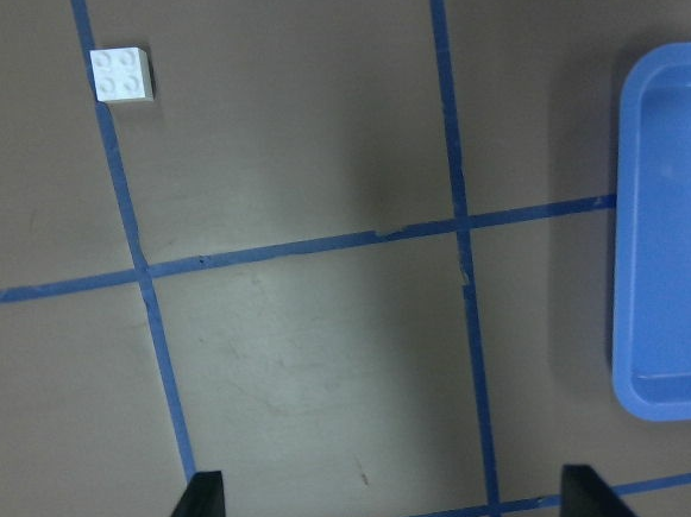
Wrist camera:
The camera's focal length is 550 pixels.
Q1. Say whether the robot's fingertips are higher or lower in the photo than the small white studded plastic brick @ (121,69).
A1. lower

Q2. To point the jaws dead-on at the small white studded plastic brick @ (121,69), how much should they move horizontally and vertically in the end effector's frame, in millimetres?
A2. 163mm to the left, 175mm up

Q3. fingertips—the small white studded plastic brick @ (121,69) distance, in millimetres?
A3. 330mm

